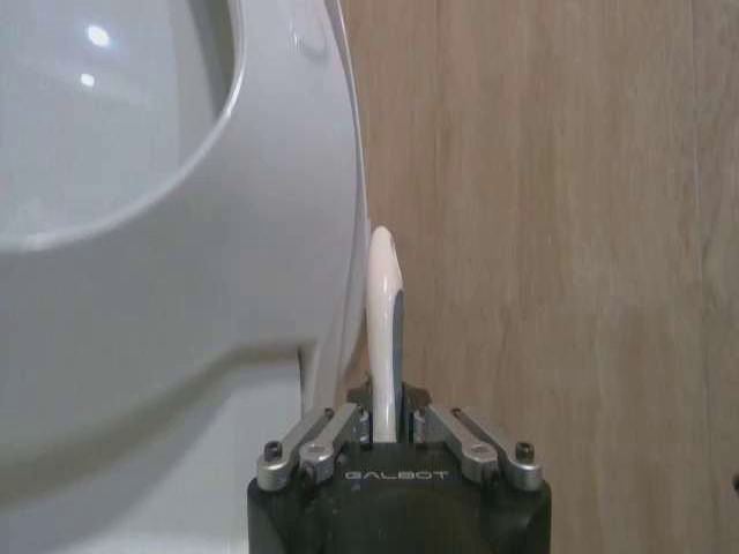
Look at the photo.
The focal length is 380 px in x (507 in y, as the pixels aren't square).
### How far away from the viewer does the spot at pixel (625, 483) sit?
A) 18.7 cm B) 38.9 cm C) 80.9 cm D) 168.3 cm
B

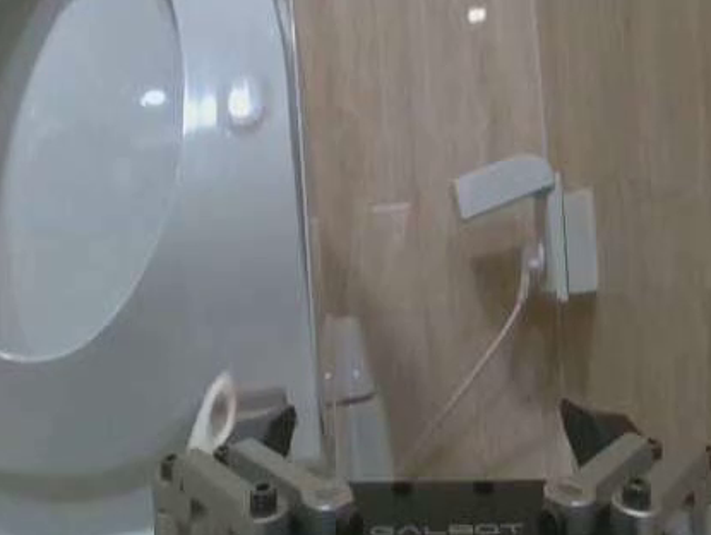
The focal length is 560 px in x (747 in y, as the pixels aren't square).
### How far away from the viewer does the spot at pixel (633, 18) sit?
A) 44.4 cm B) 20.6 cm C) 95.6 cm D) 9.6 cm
A

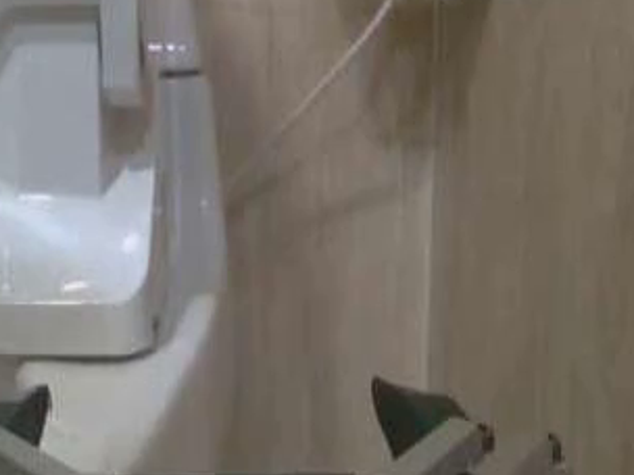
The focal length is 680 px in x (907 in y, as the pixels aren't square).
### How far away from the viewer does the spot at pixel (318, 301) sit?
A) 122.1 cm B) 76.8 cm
B

